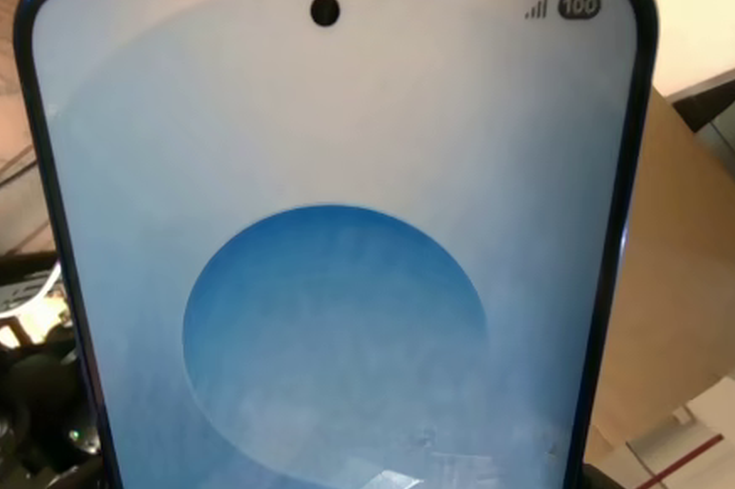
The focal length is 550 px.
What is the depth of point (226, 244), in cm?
7.4
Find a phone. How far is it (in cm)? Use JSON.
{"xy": [337, 162], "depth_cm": 7.0}
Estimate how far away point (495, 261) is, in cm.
7.5
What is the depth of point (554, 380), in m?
0.081
